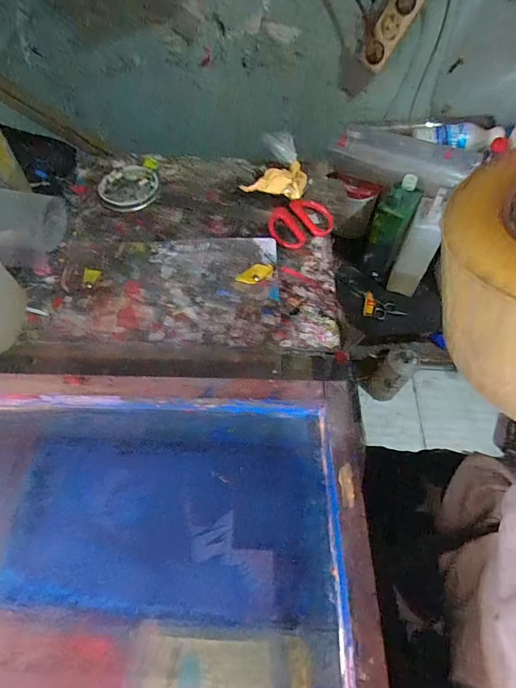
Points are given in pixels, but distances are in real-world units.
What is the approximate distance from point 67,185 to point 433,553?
744mm

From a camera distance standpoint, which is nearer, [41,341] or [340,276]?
[41,341]

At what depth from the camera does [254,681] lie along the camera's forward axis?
32.3cm

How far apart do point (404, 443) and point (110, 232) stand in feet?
2.956

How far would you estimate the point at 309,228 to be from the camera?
1.937 ft

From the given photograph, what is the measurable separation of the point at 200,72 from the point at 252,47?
5.07 inches

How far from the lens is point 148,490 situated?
40.4 centimetres

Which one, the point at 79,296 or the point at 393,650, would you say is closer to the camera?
the point at 393,650

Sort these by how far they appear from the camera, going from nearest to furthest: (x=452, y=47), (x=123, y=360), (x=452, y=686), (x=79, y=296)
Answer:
(x=452, y=686), (x=123, y=360), (x=79, y=296), (x=452, y=47)

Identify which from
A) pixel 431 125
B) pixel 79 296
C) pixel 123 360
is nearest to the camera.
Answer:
pixel 123 360

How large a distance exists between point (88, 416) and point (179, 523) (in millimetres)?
157

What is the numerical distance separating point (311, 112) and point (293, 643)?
3.747 feet

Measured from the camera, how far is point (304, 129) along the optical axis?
44.51 inches

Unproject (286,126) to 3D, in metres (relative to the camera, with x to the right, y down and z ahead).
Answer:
(0.084, -0.654, 1.148)

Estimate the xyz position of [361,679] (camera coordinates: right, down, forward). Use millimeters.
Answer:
(80, 259, 295)

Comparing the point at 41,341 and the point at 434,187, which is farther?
the point at 434,187

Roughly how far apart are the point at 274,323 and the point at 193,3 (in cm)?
71.9

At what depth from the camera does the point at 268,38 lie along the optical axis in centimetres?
80.8

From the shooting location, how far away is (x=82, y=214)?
2.025ft

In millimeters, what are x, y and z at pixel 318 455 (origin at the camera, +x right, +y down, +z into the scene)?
(66, 121, 414)

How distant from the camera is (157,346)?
486 mm

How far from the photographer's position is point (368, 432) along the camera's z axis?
1.080 metres

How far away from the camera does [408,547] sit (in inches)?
16.14
